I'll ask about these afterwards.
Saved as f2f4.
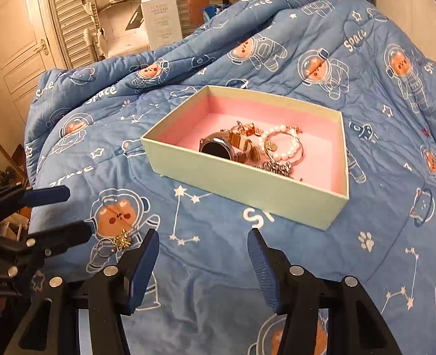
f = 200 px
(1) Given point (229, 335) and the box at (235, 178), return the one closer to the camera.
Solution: point (229, 335)
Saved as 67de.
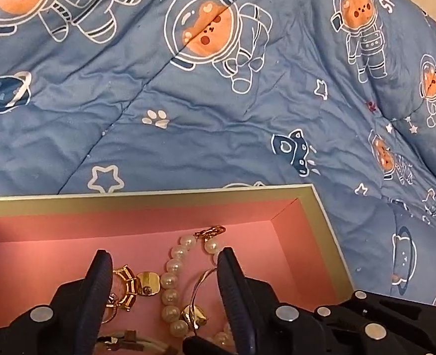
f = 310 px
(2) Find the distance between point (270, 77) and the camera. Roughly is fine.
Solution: 28 cm
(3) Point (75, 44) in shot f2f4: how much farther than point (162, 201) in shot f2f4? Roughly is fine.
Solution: 70 cm
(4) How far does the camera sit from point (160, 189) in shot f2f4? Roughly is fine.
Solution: 20 cm
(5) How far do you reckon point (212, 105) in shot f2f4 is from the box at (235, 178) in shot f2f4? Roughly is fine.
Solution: 18 cm
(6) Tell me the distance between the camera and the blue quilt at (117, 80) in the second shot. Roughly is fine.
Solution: 21 cm
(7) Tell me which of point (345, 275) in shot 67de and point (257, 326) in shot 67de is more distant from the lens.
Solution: point (345, 275) in shot 67de
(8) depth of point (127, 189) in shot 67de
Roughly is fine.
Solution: 18 cm
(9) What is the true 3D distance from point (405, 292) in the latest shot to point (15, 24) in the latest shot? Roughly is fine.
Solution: 40 cm
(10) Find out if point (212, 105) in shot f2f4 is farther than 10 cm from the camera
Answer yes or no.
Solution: yes
